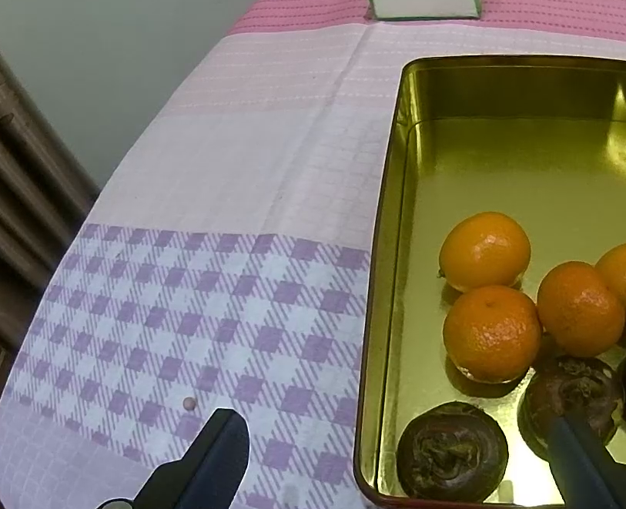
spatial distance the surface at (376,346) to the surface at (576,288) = 7.8 centimeters.
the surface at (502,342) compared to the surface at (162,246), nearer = The surface at (502,342).
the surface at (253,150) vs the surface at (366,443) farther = The surface at (253,150).
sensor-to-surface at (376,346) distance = 17.3 centimeters.
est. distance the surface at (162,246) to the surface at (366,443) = 19.5 centimeters.
